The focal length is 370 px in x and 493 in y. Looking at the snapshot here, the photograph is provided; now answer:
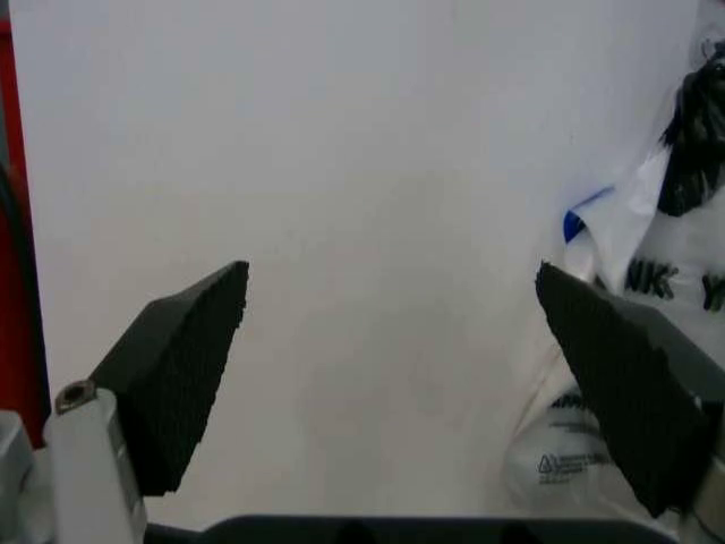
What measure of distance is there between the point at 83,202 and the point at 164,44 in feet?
0.635

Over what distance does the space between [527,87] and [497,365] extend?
26.5 cm

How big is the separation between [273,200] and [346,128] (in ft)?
0.372

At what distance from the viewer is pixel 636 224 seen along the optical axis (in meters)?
0.391

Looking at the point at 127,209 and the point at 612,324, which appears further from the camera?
the point at 127,209

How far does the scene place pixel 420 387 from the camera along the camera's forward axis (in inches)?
20.11

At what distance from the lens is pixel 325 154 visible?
454 mm

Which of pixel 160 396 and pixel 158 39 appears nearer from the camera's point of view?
pixel 160 396

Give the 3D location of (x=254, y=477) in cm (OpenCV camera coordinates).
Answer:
(-16.0, 22.6, 55.3)

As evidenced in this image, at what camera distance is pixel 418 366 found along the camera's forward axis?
505 mm

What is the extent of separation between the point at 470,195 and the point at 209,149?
329 mm

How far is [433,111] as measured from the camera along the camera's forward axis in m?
0.438

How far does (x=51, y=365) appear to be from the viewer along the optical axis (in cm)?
53.7

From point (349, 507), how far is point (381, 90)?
444mm

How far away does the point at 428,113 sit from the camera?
0.439 meters

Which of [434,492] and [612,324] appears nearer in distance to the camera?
[612,324]

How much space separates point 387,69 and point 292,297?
245 millimetres

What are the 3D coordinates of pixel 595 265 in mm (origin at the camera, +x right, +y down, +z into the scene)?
(250, -9, 392)

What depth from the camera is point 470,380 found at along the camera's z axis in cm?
50.5

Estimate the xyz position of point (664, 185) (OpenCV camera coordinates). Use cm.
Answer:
(35.4, -8.1, 42.9)

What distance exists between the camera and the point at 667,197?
433mm
